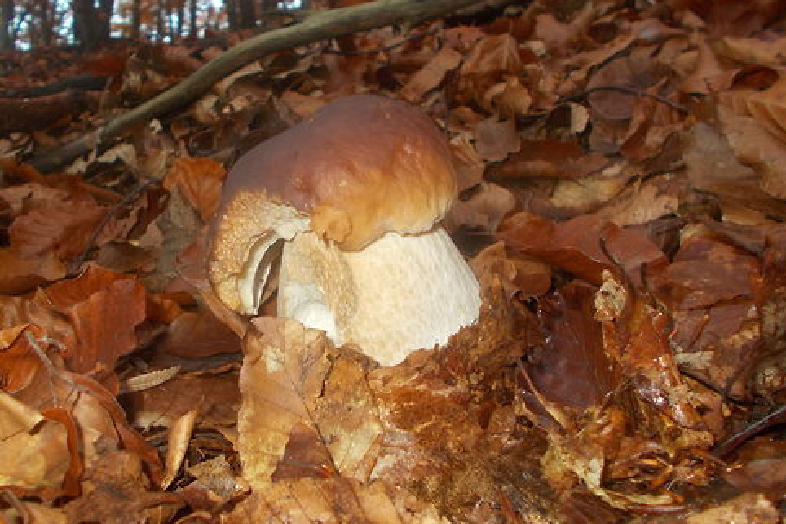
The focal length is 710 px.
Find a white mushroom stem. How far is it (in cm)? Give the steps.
Position in the image: (380, 291)
Opposite edges: (278, 286), (480, 299)
Span in the image = sqrt((480 - 278)^2 + (299 - 286)^2) = 202 px
Physical span: about 7.3 cm
Depth = focal length * physical span / span in the image = 710 * 7.3 / 202 = 25.7 cm
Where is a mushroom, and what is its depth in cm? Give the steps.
Position in the image: (348, 229)
Opposite edges: (243, 157), (475, 320)
Span in the image = sqrt((475 - 243)^2 + (320 - 157)^2) = 284 px
Physical span: about 9.9 cm
Depth = focal length * physical span / span in the image = 710 * 9.9 / 284 = 24.8 cm
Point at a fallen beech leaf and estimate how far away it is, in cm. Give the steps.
Position in the image: (281, 400)
Opposite edges: (268, 485), (286, 319)
Span in the image = sqrt((286 - 268)^2 + (485 - 319)^2) = 167 px
Physical span: about 5.6 cm
Depth = focal length * physical span / span in the image = 710 * 5.6 / 167 = 23.8 cm
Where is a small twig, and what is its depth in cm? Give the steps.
Position in the image: (627, 90)
Opposite edges: (563, 98), (687, 108)
Span in the image = sqrt((687 - 563)^2 + (108 - 98)^2) = 124 px
Physical span: about 6.7 cm
Depth = focal length * physical span / span in the image = 710 * 6.7 / 124 = 38.4 cm
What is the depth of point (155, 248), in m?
0.371
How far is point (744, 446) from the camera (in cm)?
22.0
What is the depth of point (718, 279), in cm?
25.5
